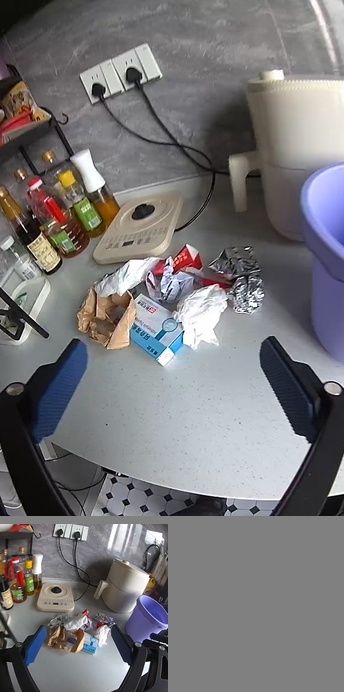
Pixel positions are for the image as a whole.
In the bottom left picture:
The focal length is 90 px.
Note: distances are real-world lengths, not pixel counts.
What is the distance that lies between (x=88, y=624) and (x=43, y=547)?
0.437m

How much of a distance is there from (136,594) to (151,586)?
0.382 metres

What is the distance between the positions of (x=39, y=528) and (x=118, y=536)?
44.1 centimetres

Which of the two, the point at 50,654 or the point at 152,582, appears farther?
the point at 152,582

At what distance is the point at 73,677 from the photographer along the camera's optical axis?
21.9cm

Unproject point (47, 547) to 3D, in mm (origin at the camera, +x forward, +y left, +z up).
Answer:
(387, 185, 314)

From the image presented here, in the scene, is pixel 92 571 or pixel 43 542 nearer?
pixel 43 542

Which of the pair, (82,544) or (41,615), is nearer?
(41,615)

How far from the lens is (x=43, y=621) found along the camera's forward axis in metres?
0.342

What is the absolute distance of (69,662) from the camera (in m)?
0.253

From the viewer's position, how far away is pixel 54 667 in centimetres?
22.7

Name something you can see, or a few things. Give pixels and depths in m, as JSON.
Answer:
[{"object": "empty purple bucket", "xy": [148, 619], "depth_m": 0.267}, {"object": "cream air fryer", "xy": [122, 588], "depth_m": 0.405}, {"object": "crumpled brown paper bag", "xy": [63, 639], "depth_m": 0.269}, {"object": "beige induction cooker", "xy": [55, 597], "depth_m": 0.430}]

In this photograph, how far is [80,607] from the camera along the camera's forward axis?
0.460 metres

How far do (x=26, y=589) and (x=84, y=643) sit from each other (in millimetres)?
373

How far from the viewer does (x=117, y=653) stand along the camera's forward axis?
31.0 cm

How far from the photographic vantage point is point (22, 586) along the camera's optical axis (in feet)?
1.120

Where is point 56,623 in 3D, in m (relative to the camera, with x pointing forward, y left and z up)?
(0.310, 0.094, -0.055)

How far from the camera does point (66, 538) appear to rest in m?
0.374
